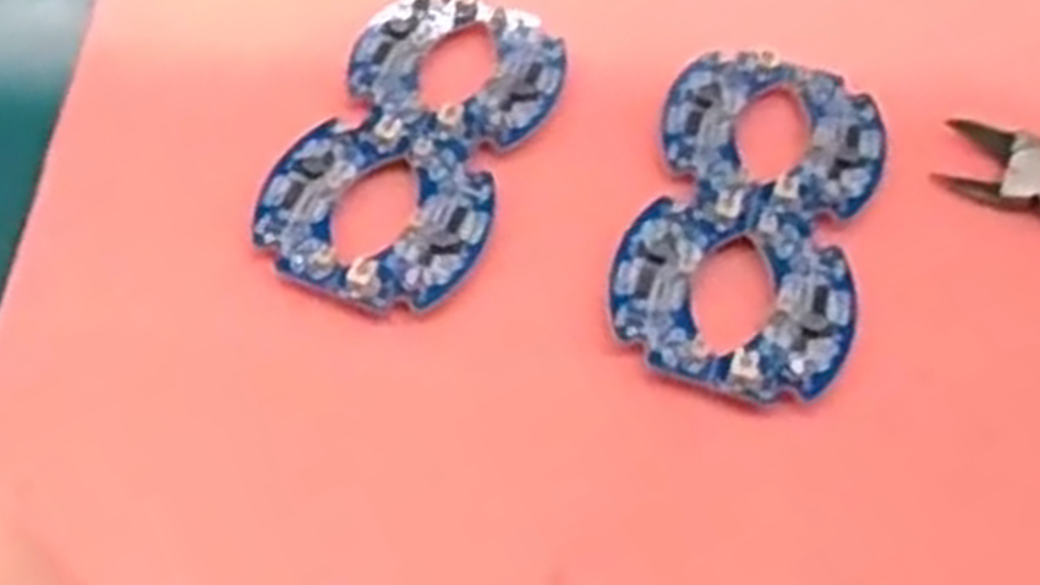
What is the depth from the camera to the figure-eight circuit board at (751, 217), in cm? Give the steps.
Edges: (806, 66), (702, 390)
Physical size parallel to the image plane: about 10.2 cm
Size in pixels = sqrt((806 - 702)^2 + (390 - 66)^2) = 340 px
Focal length: about 1400 px
Distance = focal length * physical size / size in pixels = 1400 * 10.2 / 340 = 42.0 cm
